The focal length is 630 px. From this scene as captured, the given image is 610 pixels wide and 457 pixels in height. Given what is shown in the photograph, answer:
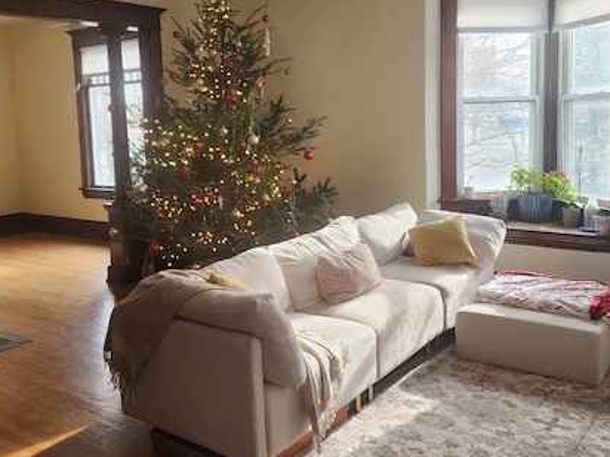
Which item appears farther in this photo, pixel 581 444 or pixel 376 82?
pixel 376 82

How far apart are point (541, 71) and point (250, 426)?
13.6ft

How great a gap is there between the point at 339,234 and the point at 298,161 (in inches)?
81.5

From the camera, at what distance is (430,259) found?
4472 mm

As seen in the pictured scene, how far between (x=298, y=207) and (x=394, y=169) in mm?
909

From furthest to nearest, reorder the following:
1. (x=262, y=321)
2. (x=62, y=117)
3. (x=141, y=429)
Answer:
(x=62, y=117), (x=141, y=429), (x=262, y=321)

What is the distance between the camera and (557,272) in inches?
195

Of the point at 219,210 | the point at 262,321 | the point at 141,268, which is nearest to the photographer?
the point at 262,321

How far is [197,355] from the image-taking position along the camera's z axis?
2.65 meters

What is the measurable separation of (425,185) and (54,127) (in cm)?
520

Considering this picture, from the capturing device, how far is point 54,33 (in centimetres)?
777

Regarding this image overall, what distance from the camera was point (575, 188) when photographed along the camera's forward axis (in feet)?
17.4

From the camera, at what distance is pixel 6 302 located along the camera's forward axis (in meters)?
5.29

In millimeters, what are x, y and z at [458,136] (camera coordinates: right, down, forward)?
(1313, -795, 5463)

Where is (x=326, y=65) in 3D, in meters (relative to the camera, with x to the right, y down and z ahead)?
(0.19, -1.49, 5.67)

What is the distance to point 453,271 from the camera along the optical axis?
172 inches

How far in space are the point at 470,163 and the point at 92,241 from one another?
4707mm

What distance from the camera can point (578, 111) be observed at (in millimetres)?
5160

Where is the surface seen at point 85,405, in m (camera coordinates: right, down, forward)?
(-1.19, 0.96, 3.42)

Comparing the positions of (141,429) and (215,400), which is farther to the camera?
(141,429)

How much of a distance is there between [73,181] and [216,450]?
6116 mm

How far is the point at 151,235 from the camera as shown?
5393 mm
